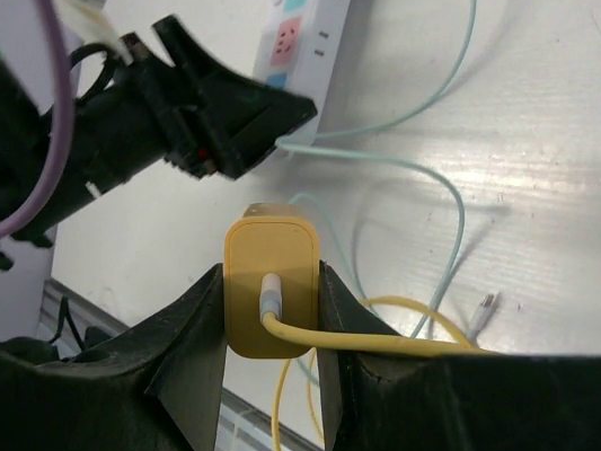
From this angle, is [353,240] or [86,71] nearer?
[353,240]

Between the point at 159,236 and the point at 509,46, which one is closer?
the point at 509,46

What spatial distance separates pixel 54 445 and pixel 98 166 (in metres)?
0.26

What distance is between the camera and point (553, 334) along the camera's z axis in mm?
235

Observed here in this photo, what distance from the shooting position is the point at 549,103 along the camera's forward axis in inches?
9.64

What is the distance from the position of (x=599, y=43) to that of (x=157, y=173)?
0.44 meters

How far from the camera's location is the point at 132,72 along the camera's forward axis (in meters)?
0.25

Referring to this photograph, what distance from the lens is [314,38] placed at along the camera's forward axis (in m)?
0.32

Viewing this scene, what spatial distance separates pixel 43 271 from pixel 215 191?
0.46m

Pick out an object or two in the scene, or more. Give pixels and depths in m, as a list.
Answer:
- yellow plug (270, 246): 0.130 m

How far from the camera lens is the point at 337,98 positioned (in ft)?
1.13

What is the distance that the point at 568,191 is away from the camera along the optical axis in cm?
23.5

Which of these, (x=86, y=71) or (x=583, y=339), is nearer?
(x=583, y=339)

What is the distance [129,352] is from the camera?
0.242 feet

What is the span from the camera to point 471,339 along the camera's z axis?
0.860ft

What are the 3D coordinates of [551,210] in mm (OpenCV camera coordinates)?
(135, -8, 240)

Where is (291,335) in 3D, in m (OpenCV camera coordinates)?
(-0.002, 0.021, 0.087)

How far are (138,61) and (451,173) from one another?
0.20 meters
